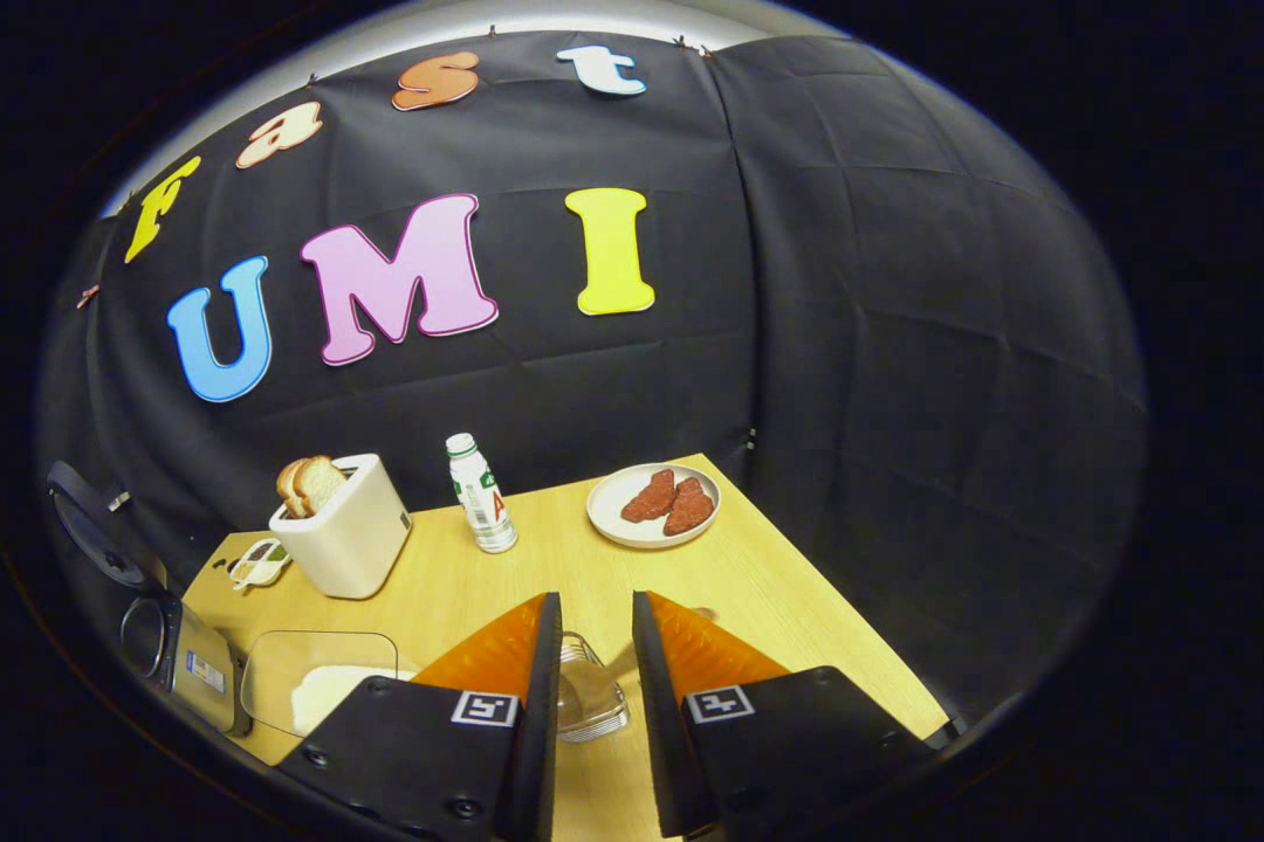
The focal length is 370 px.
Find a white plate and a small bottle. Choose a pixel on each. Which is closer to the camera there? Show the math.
White plate: pixel (611, 515), depth: about 56.7 cm
Small bottle: pixel (482, 494), depth: about 48.5 cm
Comparison: 48.5 < 56.7
Answer: small bottle
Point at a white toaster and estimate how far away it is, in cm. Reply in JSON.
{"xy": [343, 532], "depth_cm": 40.1}
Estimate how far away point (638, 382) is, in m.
0.78
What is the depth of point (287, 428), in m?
0.59
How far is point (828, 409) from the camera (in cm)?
67.2
